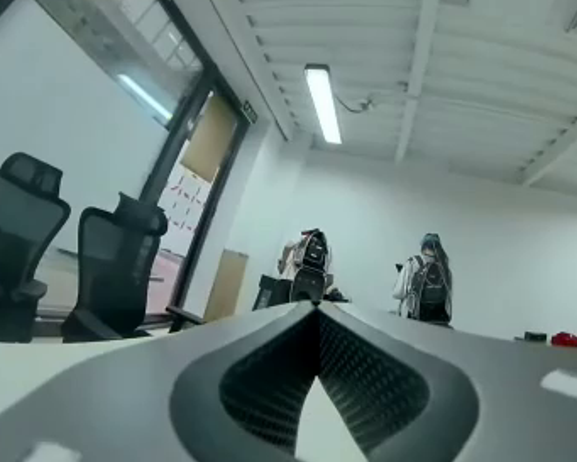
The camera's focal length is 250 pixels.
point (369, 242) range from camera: 307 cm
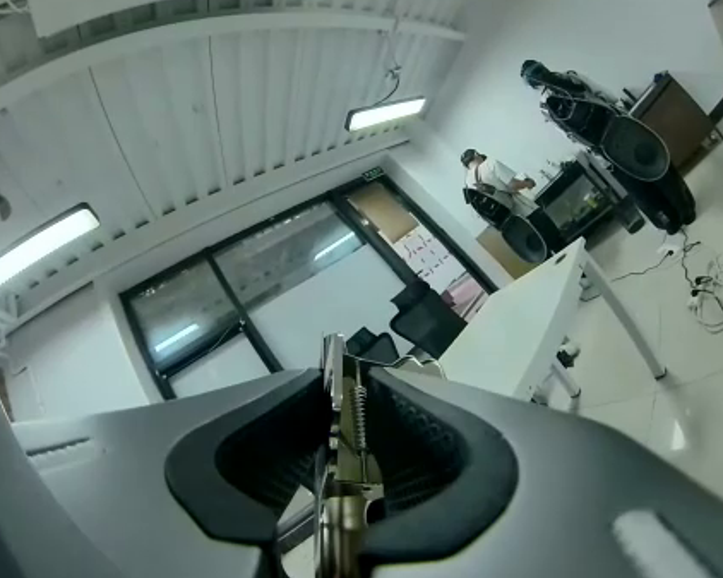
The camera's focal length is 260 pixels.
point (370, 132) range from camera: 300 cm
